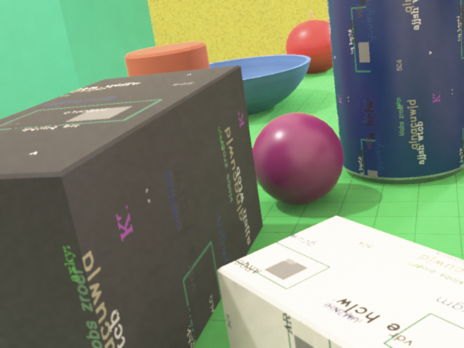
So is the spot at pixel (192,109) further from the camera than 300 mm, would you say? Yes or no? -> No
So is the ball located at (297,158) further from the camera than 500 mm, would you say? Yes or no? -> No
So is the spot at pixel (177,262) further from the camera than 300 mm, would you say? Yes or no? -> No
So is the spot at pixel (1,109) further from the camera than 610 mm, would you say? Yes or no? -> Yes
